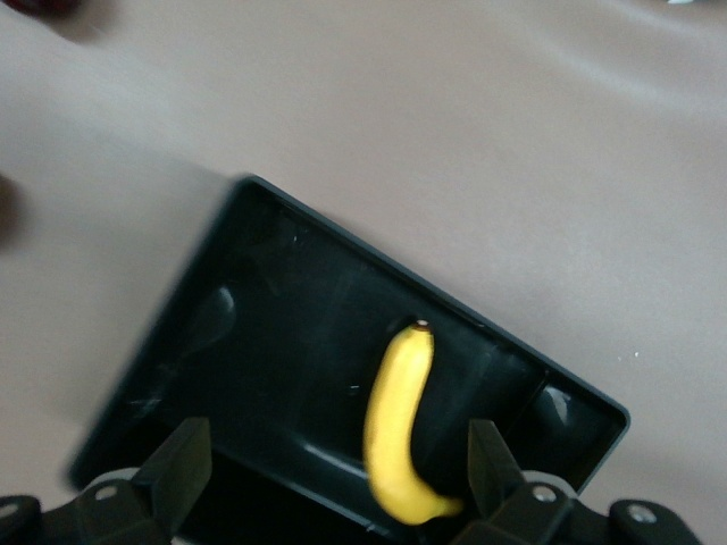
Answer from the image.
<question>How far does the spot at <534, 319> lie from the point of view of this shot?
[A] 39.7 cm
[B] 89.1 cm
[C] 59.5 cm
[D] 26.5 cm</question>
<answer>[A] 39.7 cm</answer>
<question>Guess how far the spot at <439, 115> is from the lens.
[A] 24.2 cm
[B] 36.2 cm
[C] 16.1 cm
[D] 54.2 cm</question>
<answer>[B] 36.2 cm</answer>
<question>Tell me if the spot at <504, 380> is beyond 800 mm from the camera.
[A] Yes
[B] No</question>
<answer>[B] No</answer>
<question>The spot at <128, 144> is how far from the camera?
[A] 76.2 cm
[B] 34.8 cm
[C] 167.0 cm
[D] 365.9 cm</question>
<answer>[B] 34.8 cm</answer>
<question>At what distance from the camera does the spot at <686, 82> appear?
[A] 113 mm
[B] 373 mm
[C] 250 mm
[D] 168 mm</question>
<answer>[B] 373 mm</answer>
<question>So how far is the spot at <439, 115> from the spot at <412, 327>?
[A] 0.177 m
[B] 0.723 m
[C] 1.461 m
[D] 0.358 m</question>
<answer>[A] 0.177 m</answer>
